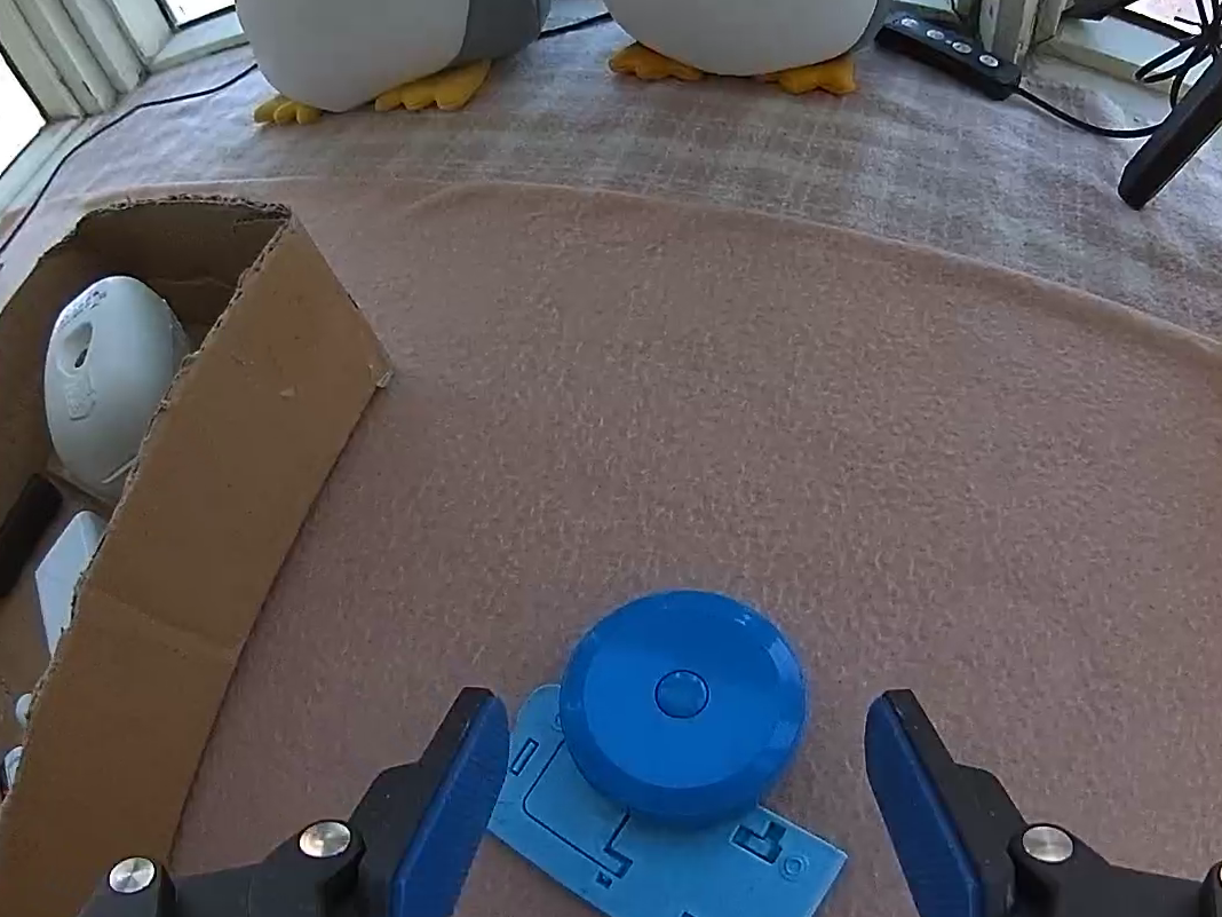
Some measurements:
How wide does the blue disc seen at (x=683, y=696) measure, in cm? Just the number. 5
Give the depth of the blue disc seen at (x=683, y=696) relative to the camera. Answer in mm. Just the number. 136
